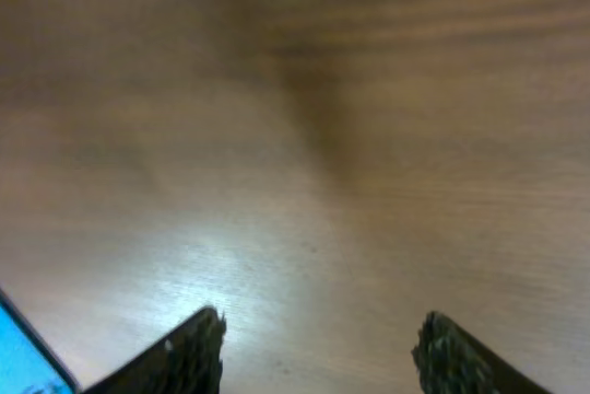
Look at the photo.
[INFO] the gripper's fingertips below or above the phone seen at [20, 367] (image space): above
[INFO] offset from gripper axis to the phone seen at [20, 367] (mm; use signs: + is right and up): (-122, -49)
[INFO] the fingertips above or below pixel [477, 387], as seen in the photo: above
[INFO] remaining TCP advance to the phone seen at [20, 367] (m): 0.027
